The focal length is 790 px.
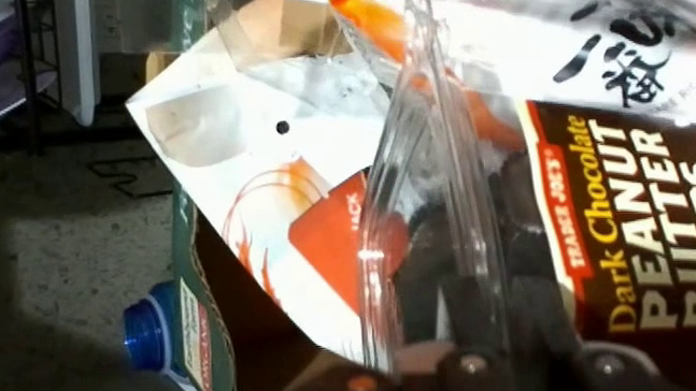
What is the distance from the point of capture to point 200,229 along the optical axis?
19.37 inches

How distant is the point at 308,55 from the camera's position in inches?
17.10

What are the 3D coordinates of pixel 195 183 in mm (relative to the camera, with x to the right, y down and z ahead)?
(-84, -7, 436)

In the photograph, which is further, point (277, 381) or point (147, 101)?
point (277, 381)

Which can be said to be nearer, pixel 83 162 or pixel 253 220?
pixel 253 220

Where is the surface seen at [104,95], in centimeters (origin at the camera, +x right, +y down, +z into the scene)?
(-24.1, -9.9, 79.2)

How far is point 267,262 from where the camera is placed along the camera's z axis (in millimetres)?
438

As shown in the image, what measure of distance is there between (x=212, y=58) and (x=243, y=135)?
4.5 centimetres

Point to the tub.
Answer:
(667,249)

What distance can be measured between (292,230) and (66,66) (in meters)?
0.49

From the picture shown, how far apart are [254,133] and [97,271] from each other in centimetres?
68.2

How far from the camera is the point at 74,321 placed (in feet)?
3.43

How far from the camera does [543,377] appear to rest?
0.14 meters

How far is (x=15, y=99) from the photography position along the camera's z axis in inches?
27.02

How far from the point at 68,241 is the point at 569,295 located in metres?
0.95

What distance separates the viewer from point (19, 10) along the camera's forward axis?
2.174 feet

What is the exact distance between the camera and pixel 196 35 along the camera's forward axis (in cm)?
44.8

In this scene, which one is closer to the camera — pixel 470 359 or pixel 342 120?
pixel 470 359
